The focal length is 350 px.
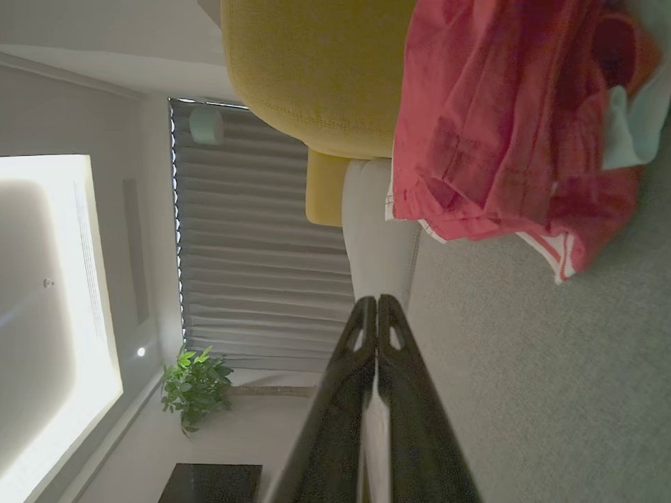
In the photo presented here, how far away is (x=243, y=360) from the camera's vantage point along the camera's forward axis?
14.377 ft

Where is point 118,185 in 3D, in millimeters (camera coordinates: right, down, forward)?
(-1941, -586, 3346)

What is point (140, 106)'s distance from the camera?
3596 millimetres

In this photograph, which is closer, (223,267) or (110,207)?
(110,207)

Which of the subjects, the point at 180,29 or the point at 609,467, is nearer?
the point at 609,467

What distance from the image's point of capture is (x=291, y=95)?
0.51 meters

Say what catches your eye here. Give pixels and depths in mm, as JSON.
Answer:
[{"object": "small plant", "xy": [195, 383], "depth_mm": 3550}]

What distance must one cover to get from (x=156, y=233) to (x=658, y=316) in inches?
169.57

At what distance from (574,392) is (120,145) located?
3917mm

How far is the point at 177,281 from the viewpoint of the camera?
404.2cm

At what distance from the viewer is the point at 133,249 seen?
3.65 metres

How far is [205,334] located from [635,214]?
4607mm

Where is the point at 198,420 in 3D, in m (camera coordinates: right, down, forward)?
(-1.353, 1.685, 3.434)

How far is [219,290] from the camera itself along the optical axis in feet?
13.61

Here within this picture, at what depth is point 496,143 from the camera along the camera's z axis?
0.12 meters

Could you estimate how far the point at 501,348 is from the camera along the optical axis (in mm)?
205

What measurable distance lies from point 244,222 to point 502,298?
153.78 inches

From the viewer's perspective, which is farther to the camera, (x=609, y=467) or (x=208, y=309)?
(x=208, y=309)
